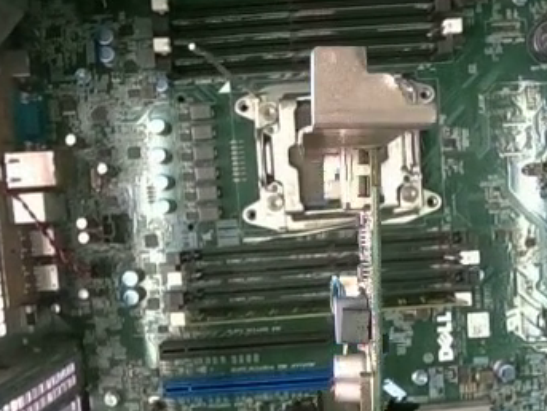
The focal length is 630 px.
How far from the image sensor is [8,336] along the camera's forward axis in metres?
0.297

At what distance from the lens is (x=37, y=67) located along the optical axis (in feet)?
1.051

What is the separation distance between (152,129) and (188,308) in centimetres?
9.3

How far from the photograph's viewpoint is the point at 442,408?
0.317 m

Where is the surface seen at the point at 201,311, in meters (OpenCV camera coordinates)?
(-0.036, 0.054, 0.319)

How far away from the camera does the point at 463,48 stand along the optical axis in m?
0.322

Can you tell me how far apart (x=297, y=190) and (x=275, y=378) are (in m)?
0.098

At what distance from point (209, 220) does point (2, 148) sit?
0.340 ft

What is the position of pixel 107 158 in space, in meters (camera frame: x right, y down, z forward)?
(-0.085, -0.024, 0.333)

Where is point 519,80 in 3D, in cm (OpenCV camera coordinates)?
(12.7, -6.5, 32.0)

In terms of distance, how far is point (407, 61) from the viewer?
1.056 ft

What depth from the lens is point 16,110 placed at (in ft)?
1.066

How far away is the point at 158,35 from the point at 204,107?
4.1cm

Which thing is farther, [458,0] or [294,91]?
[294,91]

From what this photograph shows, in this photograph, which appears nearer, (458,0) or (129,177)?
(458,0)

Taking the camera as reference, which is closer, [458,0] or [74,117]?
[458,0]

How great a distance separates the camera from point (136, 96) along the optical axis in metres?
0.331

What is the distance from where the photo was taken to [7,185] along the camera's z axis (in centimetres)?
30.6

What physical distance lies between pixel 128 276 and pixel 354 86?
8.90 inches

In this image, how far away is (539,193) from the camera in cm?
31.8

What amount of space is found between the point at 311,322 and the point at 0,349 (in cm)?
14.8
